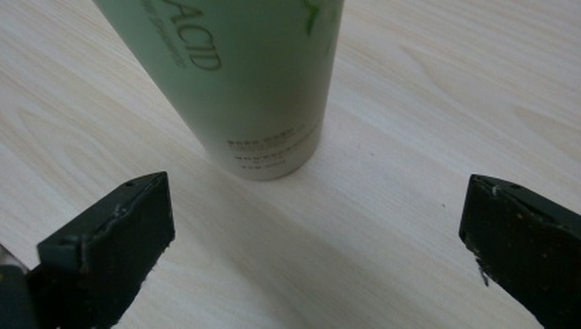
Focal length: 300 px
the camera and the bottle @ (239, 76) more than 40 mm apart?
yes
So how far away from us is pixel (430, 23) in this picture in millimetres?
about 230 mm
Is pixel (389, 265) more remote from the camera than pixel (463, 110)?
no
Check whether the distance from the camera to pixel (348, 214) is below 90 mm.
no
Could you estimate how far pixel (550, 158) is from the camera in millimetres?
about 189 mm
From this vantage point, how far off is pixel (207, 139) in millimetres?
about 142 mm
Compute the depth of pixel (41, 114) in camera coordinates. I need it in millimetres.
about 205 mm
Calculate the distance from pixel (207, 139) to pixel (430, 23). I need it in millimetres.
about 198 mm
